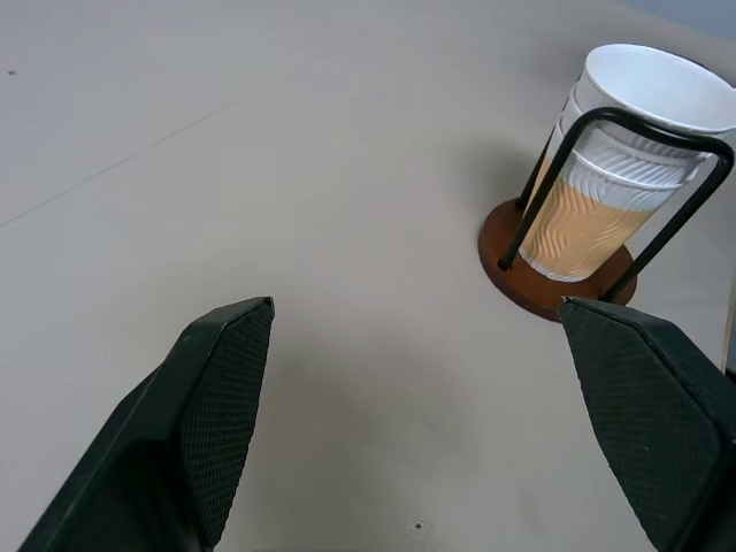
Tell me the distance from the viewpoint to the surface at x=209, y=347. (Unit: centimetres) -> Looks like 7.1 centimetres.
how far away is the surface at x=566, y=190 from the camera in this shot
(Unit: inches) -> Looks like 8.9 inches.
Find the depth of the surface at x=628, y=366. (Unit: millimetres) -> It's 76 millimetres away.
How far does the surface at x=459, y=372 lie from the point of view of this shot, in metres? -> It's about 0.227 metres away.
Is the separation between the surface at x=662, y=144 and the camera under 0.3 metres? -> yep
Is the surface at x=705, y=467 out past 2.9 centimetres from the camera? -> yep
